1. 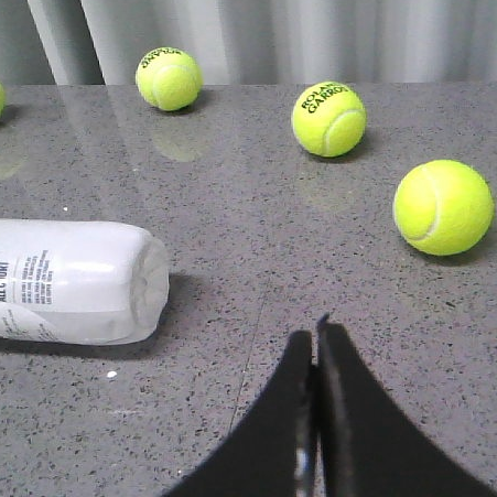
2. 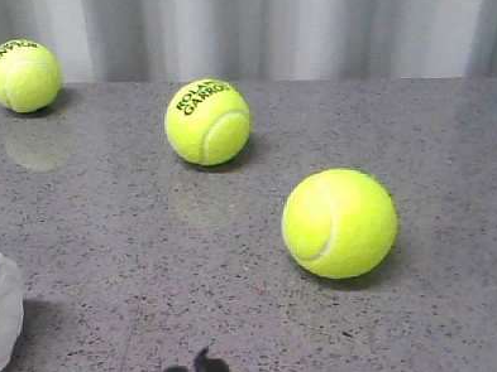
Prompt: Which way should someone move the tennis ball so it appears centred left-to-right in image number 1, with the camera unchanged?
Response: Left.

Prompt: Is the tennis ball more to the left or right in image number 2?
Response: Right.

